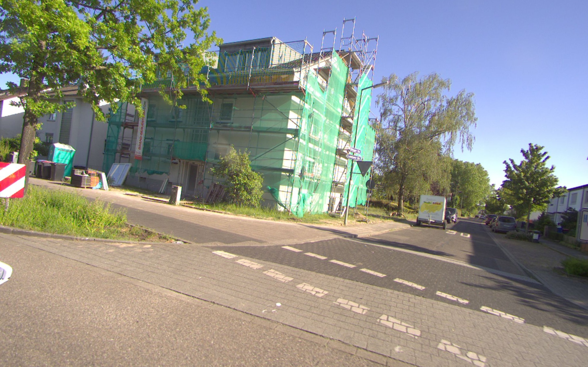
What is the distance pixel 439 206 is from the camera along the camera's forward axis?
23.2 meters

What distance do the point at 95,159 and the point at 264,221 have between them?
22654mm

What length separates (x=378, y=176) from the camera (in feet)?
114

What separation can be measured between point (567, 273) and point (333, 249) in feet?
24.9

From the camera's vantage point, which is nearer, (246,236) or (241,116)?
(246,236)

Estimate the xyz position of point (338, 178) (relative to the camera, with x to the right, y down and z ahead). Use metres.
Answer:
(3.39, -1.03, 23.73)

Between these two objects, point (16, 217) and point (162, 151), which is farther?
point (162, 151)

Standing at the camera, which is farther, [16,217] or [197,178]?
[197,178]

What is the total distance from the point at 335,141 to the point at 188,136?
9.82 meters

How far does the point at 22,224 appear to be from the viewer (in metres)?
6.03

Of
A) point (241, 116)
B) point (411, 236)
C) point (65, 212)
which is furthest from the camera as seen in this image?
point (241, 116)

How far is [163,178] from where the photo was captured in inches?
838

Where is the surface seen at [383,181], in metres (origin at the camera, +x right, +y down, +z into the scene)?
(9.92, -1.09, 34.14)

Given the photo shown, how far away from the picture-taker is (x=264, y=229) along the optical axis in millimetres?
9644

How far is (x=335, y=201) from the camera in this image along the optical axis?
23768mm

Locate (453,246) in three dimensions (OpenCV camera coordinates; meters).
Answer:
(7.00, 2.35, 13.41)

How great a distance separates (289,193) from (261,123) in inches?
164

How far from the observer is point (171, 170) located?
2094 centimetres

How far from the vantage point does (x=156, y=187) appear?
855 inches

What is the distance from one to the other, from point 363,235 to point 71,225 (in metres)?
9.88

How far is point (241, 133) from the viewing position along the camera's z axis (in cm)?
1805

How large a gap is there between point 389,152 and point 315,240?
84.3ft

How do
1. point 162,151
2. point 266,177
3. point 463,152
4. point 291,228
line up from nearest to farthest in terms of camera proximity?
point 291,228, point 266,177, point 162,151, point 463,152
